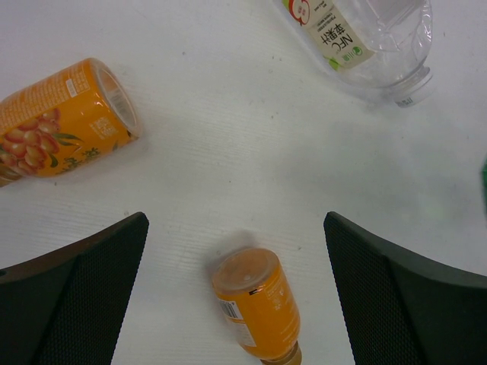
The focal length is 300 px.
### How far into the scene is the small orange bottle at (251, 287), counting from the camera? Use a full sentence.
The camera sees the small orange bottle at (251, 287) at a depth of 23 centimeters.

### State the lateral offset of the fruit label at (340, 46) with respect to the gripper tips. Use a full sentence.
Relative to the jaws, the side-to-side position of the fruit label at (340, 46) is 9 centimeters to the right.

### Is the white bottle cap at (420, 87) right of the gripper or left of it? Use a full sentence.
To line up with the white bottle cap at (420, 87), the gripper must shift right.

### Quick check: fingertips to the white bottle cap at (420, 87), along the approach axis, how far? Use a full sentence.
The along-axis distance from the fingertips to the white bottle cap at (420, 87) works out to 16 centimeters.

### From the tips of the fingers, how far forward along the approach axis is the fruit label at (340, 46)? Use a full sentence.
Projected onto the approach axis, the distance from the fingertips to the fruit label at (340, 46) comes to 19 centimeters.

